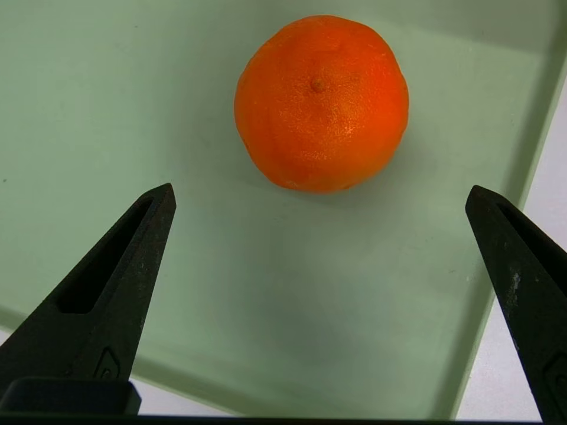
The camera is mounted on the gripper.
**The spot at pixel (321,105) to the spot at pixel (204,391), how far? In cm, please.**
17.7

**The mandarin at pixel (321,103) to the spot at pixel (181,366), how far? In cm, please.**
17.5

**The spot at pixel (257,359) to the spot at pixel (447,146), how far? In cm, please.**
15.7

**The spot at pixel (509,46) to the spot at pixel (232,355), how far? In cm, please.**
22.3

